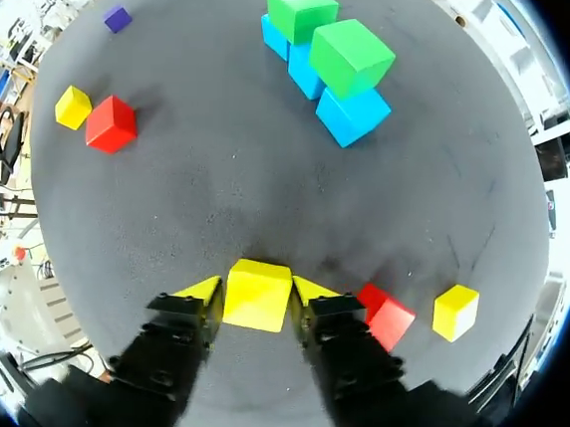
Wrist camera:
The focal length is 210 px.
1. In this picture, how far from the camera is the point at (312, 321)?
roughly 71 mm
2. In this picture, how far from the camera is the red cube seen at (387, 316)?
roughly 93 mm
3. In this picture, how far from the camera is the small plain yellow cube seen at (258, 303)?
roughly 93 mm
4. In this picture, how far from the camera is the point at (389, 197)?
roughly 125 mm
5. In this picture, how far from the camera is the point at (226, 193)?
roughly 123 mm
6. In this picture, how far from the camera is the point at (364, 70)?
roughly 70 mm
